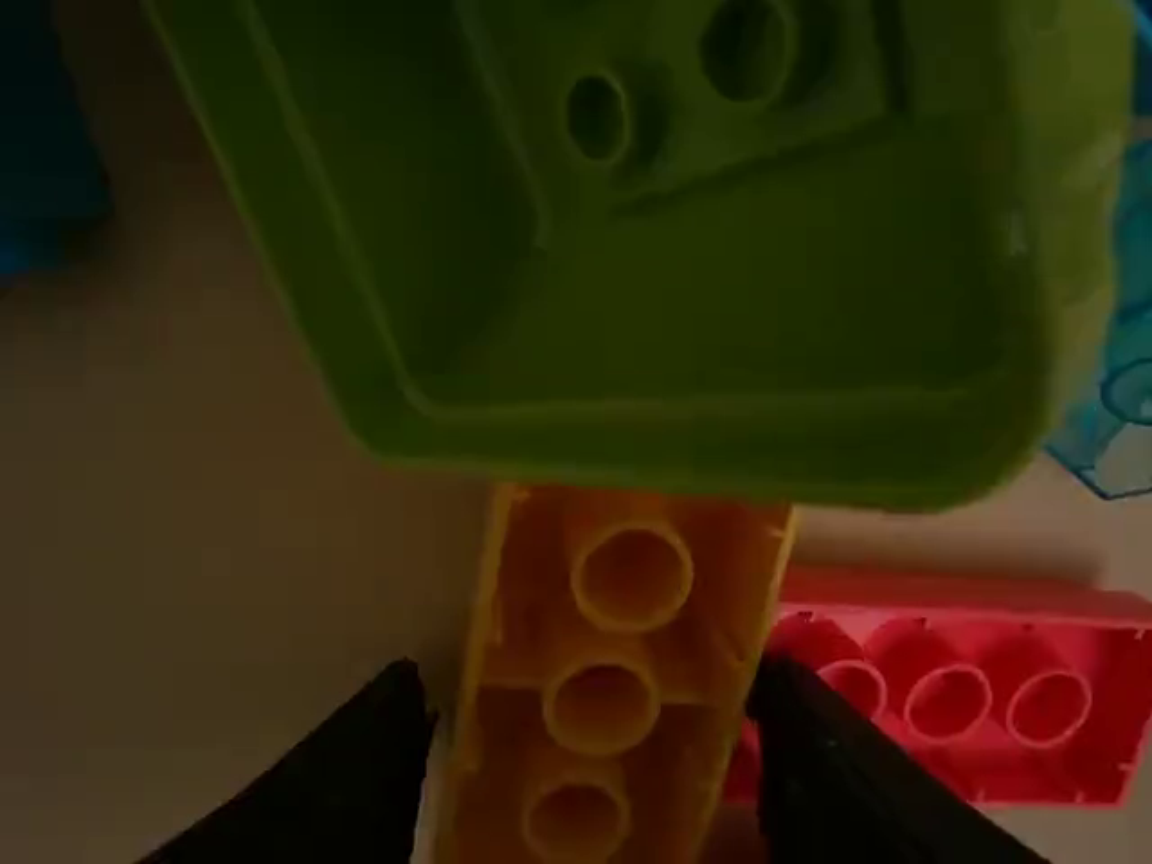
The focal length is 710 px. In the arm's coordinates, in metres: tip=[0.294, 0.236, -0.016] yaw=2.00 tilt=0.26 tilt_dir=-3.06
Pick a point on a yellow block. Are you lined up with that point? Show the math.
Yellow block: pixel (603, 708)
Where the gripper would land: (595, 693)
Error right in the image ~ 0.000 m
Error up in the image ~ 0.007 m (measured in the arm's xy plane; from this camera angle, the point appears below the landing spot)
Image right, in the arm's axes = (cos(yaw), sin(yaw)) = (cos(2.00), sin(2.00)) = (-0.416, 0.909)
Image up, in the arm's axes = (-sin(yaw), cos(yaw)) = (-0.909, -0.416)
Move = error right * image right + error up * image up = 0.000 * (-0.416, 0.909) + 0.007 * (-0.909, -0.416) = (-0.006, -0.003) m
Target = tip + move = (0.294, 0.236) + (-0.006, -0.003) = (0.288, 0.233) m
Length of the move = sqrt((-0.006)**2 + (-0.003)**2) = 0.007 m
Lined up (within 0.02 m)? 0.007 < 0.02, so yes
